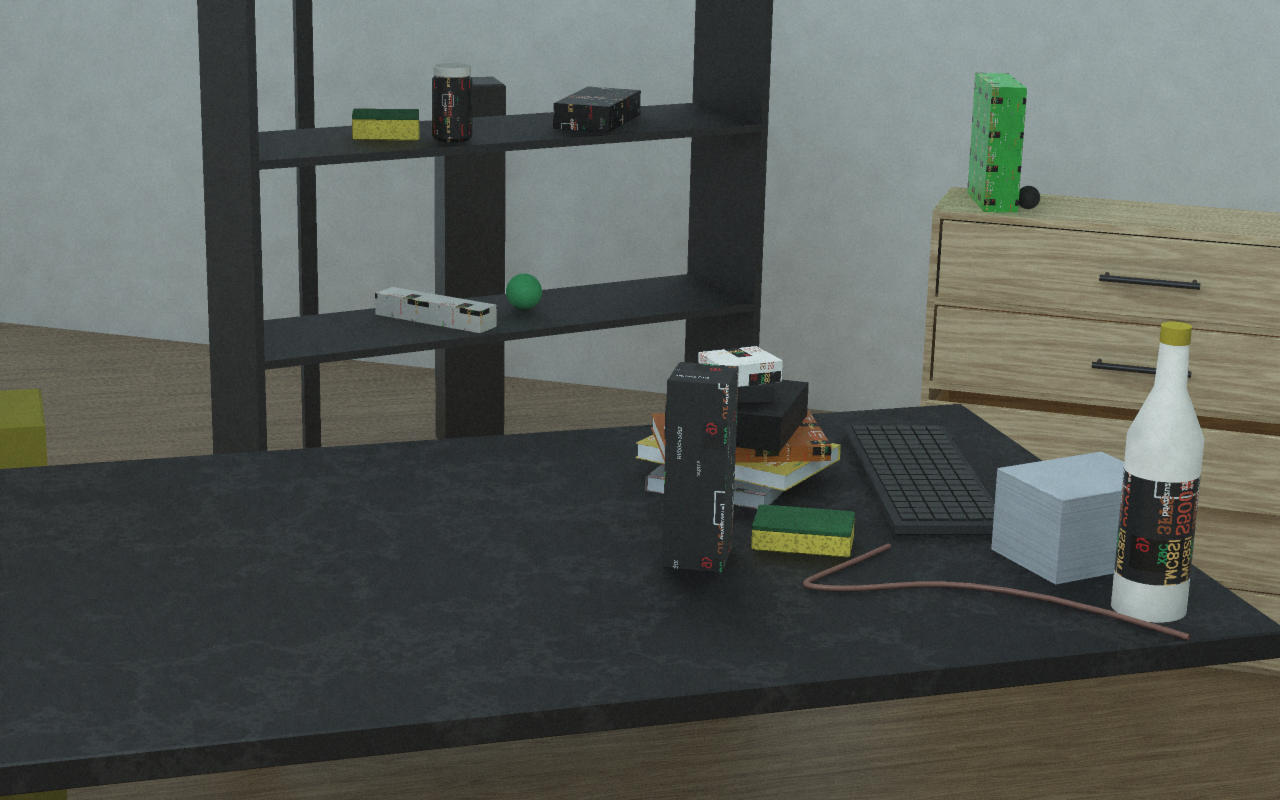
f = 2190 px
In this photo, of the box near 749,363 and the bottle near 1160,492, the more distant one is the box.
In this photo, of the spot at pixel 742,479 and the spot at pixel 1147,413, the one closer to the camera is the spot at pixel 1147,413.
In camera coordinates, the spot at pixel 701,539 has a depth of 7.6 feet.
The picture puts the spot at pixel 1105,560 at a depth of 7.6 feet.
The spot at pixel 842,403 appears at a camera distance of 16.8 feet.
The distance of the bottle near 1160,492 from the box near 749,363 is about 1.8 feet.
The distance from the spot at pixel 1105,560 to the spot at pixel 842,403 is 9.2 feet.
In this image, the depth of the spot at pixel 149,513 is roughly 8.0 feet.
